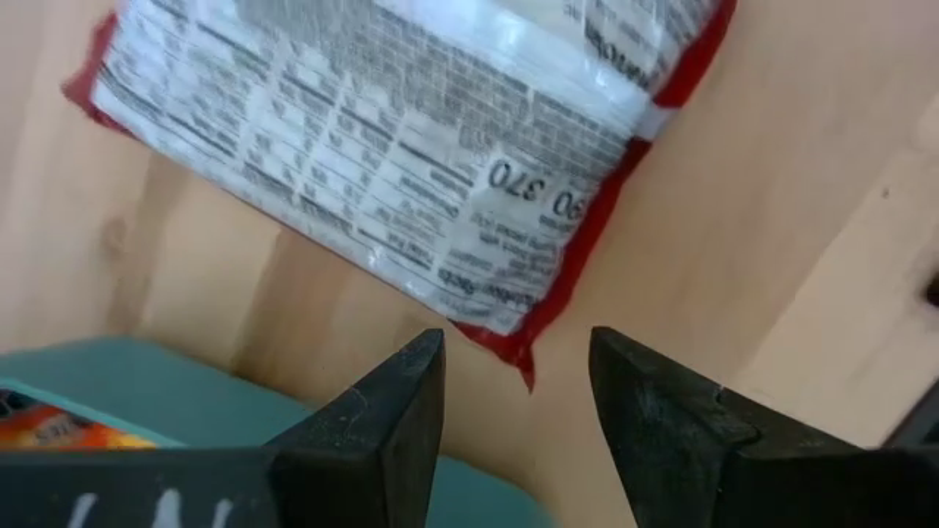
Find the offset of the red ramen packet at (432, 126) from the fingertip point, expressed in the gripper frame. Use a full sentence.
To bring the fingertips to the red ramen packet at (432, 126), the gripper must move 19 millimeters to the left, 49 millimeters up and 6 millimeters forward.
